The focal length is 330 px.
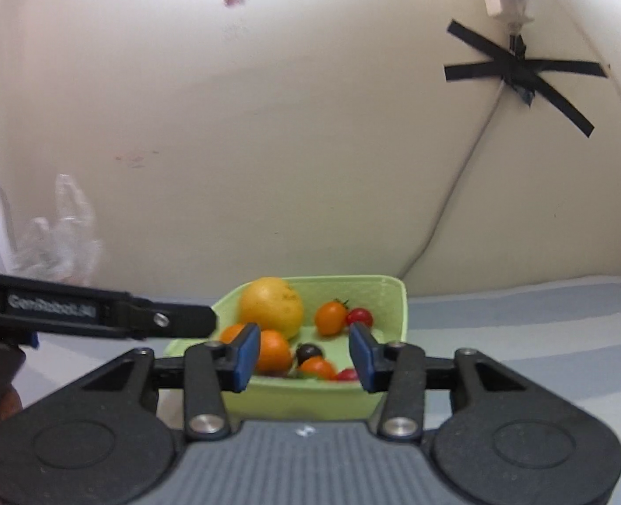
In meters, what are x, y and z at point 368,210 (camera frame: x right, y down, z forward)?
(0.066, -0.048, 0.366)

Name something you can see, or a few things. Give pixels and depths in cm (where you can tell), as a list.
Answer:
- light green basket (391,309)
- big yellow citrus (272,306): 29.3 cm

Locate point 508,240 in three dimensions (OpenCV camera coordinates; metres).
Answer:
(0.234, -0.014, 0.335)

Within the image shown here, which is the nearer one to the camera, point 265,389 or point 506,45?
point 265,389

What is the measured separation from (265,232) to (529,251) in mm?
332

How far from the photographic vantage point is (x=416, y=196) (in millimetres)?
347

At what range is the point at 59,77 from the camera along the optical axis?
392 millimetres

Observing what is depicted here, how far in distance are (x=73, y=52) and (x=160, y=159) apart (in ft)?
0.982

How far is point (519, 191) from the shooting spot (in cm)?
31.3

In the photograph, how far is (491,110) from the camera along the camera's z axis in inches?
11.44

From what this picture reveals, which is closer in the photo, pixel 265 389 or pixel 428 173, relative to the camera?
pixel 265 389

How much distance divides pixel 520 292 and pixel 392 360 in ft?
1.053

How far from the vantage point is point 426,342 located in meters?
0.282

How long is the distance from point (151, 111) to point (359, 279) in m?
0.352

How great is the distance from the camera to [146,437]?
0.048 metres

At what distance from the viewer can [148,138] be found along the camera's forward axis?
1.305 ft

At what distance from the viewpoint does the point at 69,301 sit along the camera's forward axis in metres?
0.098

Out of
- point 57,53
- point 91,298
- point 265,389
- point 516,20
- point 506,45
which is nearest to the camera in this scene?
point 91,298
